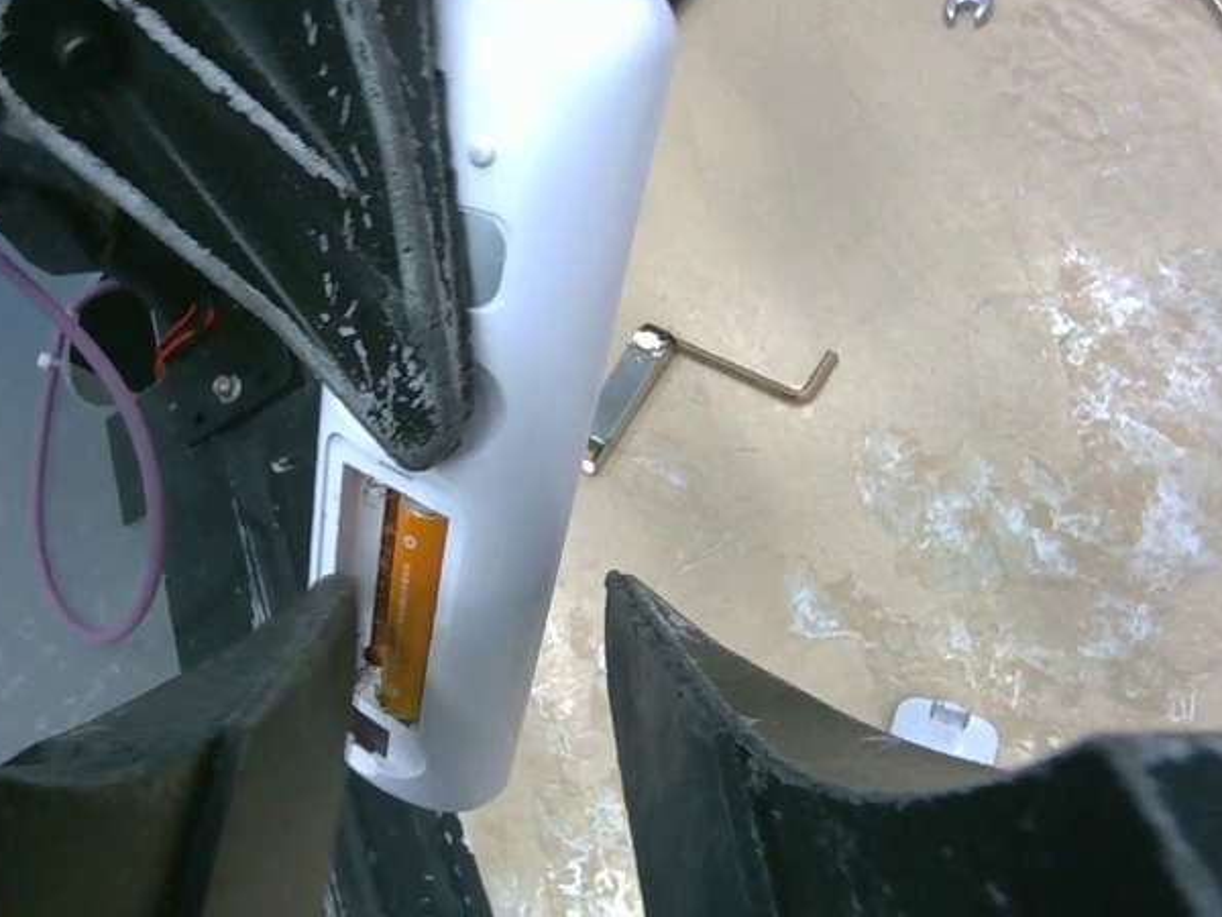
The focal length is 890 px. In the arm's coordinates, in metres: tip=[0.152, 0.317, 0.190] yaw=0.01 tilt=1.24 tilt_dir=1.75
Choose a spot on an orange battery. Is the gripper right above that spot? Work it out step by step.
Orange battery: at (422, 528)
Spot straight below the gripper: (479, 596)
Error right in the image ≈ 0.001 m
Error up in the image ≈ 0.006 m
Image right, in the arm's axes = (cos(yaw), sin(yaw)) = (cos(0.01), sin(0.01)) = (1.000, 0.010)
Image up, in the arm's axes = (-sin(yaw), cos(yaw)) = (-0.010, 1.000)
Move = error right × image right + error up × image up = 0.001 × (1.000, 0.010) + 0.006 × (-0.010, 1.000) = (0.001, 0.006) m
New position = tip + move = (0.152, 0.317) + (0.001, 0.006) = (0.153, 0.323) m
Length of the move = √(0.001² + 0.006²) = 0.006 m
Lined up (within 0.02 m)? 0.006 < 0.02, so yes
